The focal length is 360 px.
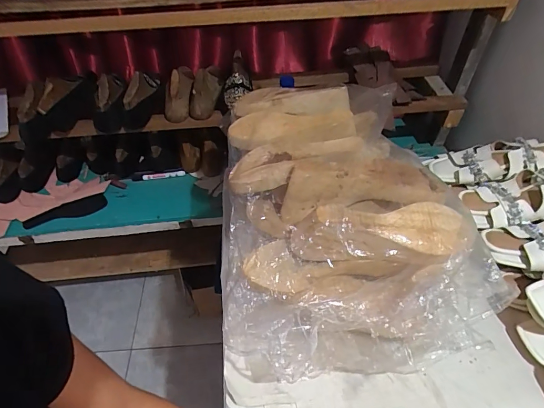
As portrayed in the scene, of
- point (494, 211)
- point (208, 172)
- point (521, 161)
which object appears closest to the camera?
point (494, 211)

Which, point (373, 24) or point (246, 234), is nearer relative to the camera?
point (246, 234)

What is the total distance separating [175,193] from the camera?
1.005 metres

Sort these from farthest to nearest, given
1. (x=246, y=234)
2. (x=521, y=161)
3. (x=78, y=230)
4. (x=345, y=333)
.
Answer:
(x=78, y=230) → (x=521, y=161) → (x=246, y=234) → (x=345, y=333)

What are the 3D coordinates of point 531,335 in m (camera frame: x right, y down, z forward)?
(0.387, 0.197, 0.546)

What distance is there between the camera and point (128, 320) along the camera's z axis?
143.6 centimetres

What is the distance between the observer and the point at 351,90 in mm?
702

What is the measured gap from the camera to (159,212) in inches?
37.36

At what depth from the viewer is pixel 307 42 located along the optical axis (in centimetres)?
110.7

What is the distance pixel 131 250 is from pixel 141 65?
0.684 metres

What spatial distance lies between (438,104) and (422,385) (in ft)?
2.313

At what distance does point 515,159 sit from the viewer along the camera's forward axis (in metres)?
0.742

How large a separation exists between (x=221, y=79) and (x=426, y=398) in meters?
0.817

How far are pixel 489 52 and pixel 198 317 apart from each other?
1247 millimetres

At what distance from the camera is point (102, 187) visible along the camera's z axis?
1.016 m

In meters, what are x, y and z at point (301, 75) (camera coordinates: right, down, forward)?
(0.085, -0.374, 1.052)

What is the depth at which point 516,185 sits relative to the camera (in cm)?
71.0

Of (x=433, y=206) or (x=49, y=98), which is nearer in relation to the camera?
(x=433, y=206)

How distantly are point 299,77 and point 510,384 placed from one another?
2.833ft

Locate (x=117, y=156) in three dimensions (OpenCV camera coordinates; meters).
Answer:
(-0.439, -0.134, 1.017)

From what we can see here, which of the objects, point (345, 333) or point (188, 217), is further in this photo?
point (188, 217)

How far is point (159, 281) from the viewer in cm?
151.2
